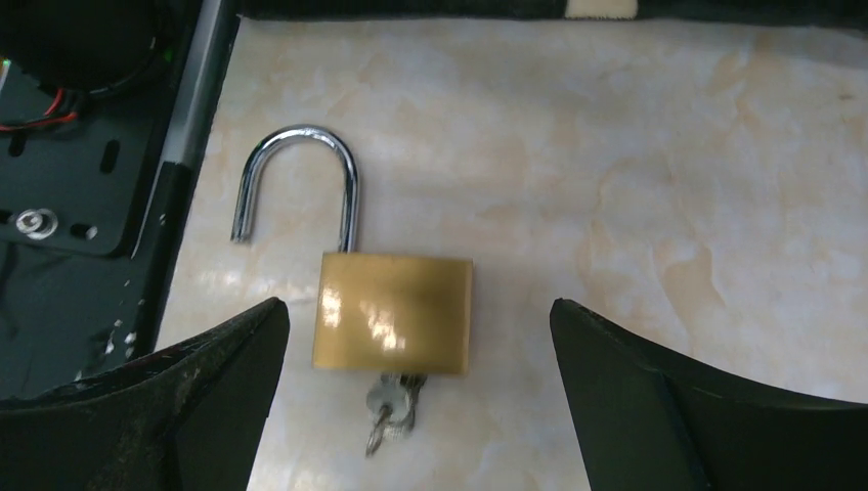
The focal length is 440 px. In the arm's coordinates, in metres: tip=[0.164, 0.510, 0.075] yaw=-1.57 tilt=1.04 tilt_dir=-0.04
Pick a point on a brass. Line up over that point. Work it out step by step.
Brass: pixel (393, 307)
Spot straight below the gripper: (417, 312)
Offset right in the image ≈ -0.010 m
Offset up in the image ≈ 0.002 m
Image right, in the arm's axes = (cos(yaw), sin(yaw)) = (cos(-1.57), sin(-1.57)) = (0.001, -1.000)
Image up, in the arm's axes = (-sin(yaw), cos(yaw)) = (1.000, 0.001)
Move = offset right · image right + offset up · image up = -0.010 · (0.001, -1.000) + 0.002 · (1.000, 0.001) = (0.002, 0.010) m
Goal = tip + move = (0.164, 0.510) + (0.002, 0.010) = (0.166, 0.520) m
Length of the move = √(0.002² + 0.010²) = 0.010 m
Lined up to begin with (within 0.02 m)? 0.010 < 0.02, so yes
